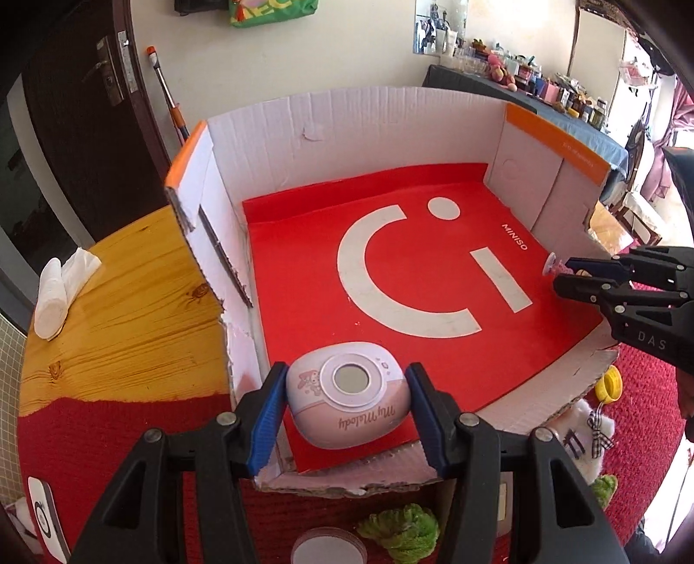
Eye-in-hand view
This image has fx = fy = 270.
### For the log: distance between point 170,336 and point 446,270, in m? Number only.
0.217

### I need to know: is point 311,204 over 0.15 metres from the camera?
Yes

### How far does the camera sit from point 170,336, in m? Number only.
0.170

### Give the range difference of point 564,254 relative to point 420,510. Report lengths in m. Number only.
0.089

### Give the depth of point 143,330 relative to the camera. Report lengths in m. Number only.
0.173

